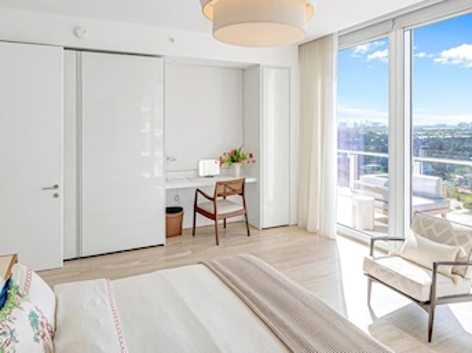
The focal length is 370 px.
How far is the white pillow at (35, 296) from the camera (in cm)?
168.1
